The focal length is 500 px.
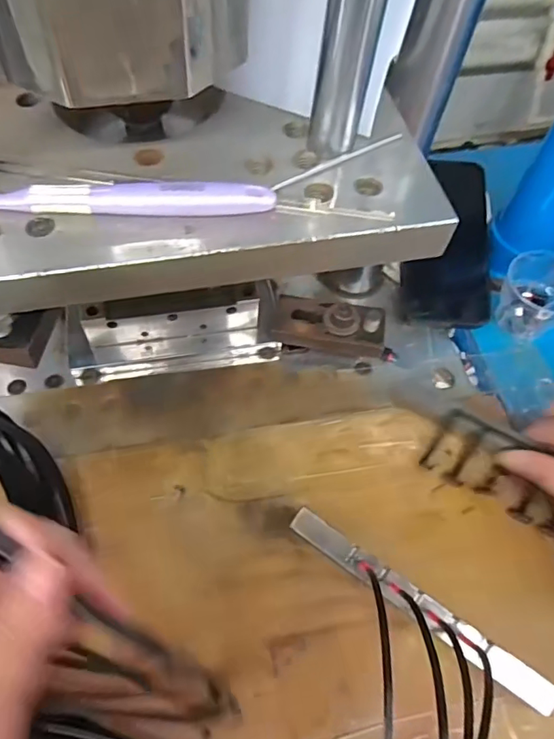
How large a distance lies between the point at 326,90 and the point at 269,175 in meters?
0.043

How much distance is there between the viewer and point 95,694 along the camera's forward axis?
266 millimetres

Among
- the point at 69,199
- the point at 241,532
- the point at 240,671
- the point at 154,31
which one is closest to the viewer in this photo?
the point at 154,31

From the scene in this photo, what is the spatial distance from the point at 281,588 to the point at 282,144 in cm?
26.8

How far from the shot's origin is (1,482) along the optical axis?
1.106ft

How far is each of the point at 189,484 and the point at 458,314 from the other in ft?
1.538

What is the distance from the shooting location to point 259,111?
28.5cm

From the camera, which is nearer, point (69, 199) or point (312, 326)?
point (69, 199)

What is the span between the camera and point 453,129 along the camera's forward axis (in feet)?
6.158

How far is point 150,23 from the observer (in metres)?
0.191

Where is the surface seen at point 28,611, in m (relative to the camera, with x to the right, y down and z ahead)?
(-0.099, 0.097, 0.182)

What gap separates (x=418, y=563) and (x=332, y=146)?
27.3 centimetres

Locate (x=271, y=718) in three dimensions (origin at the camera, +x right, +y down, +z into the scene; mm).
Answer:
(-4, 210, 284)

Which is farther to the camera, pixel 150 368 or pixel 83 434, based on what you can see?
pixel 150 368

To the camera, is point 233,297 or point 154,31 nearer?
point 154,31

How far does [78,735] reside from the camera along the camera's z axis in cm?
25.3

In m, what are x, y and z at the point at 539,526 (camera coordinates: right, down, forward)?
(0.182, 0.112, 0.365)

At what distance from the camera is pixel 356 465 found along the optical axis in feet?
1.228

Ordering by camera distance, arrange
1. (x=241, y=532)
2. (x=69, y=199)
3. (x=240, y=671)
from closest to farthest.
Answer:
1. (x=69, y=199)
2. (x=240, y=671)
3. (x=241, y=532)

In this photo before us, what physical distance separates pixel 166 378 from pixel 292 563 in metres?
0.175

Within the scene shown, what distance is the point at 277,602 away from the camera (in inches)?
12.54

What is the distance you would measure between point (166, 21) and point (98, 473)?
26.6 cm

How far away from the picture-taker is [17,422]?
1.187ft
